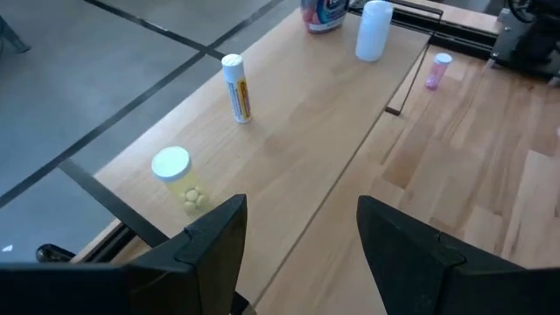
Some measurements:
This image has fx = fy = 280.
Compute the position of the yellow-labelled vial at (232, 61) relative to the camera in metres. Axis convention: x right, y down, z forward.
(-0.043, -0.085, 0.245)
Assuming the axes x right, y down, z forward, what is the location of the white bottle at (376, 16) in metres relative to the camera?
(0.102, -0.154, 0.302)
